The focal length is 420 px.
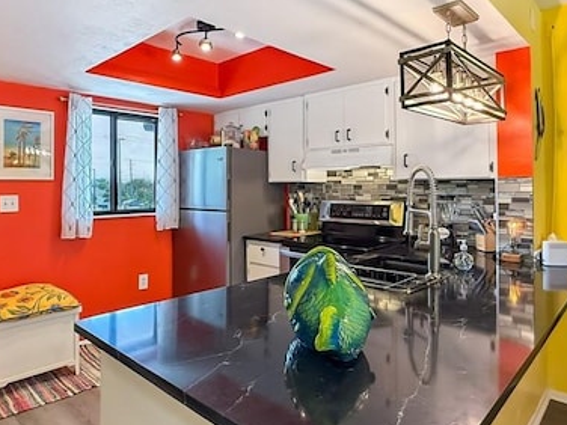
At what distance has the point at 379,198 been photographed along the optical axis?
3.46 m

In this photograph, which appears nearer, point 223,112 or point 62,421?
point 62,421

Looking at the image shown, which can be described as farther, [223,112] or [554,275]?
[223,112]

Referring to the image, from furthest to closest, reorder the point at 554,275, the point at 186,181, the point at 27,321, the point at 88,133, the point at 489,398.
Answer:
the point at 186,181 > the point at 88,133 > the point at 27,321 > the point at 554,275 > the point at 489,398

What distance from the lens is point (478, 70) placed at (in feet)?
5.35

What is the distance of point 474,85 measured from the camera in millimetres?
1564

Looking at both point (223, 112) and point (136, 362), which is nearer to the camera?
point (136, 362)

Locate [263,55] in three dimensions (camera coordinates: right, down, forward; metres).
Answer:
(-0.17, -1.24, 3.20)

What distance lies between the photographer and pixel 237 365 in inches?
40.9

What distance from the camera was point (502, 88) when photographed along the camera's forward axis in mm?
1981

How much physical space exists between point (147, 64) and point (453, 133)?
2.19 meters

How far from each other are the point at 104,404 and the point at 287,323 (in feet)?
2.17

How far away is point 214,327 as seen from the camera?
1315mm

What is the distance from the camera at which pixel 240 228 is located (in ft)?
11.7

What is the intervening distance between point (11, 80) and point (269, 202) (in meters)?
2.26

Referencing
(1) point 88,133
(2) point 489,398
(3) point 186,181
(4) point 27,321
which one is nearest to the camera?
(2) point 489,398

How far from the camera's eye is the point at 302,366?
104 centimetres

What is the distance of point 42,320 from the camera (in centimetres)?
270

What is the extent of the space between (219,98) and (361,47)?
63.0 inches

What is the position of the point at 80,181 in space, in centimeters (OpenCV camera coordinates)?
(-162, -25, 318)

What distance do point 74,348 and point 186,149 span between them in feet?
6.42

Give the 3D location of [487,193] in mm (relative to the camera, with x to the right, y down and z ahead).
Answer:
(1346, -135, 2916)

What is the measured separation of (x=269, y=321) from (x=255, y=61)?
8.04 feet
